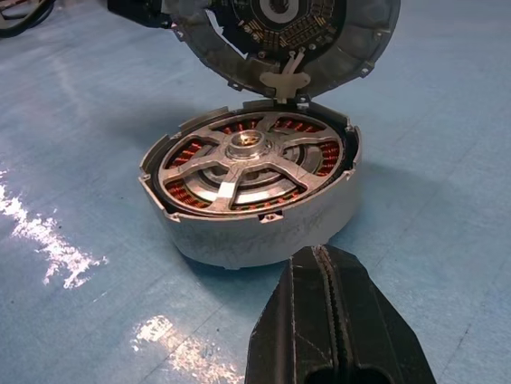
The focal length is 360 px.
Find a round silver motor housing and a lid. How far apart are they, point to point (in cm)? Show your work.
Round silver motor housing: at (259, 235), depth ~ 13.2 cm
Lid: at (283, 50), depth ~ 17.8 cm
Difference in the image plane ~ 9.1 cm
Depth difference = 17.8 - 13.2 = 4.6 cm
Distance = sqrt(difference in the image plane**2 + depth difference**2) = sqrt(9.1**2 + 4.6**2) = 10.2 cm
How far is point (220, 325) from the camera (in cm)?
13.6
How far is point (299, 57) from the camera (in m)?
0.175
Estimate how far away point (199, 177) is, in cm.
15.7
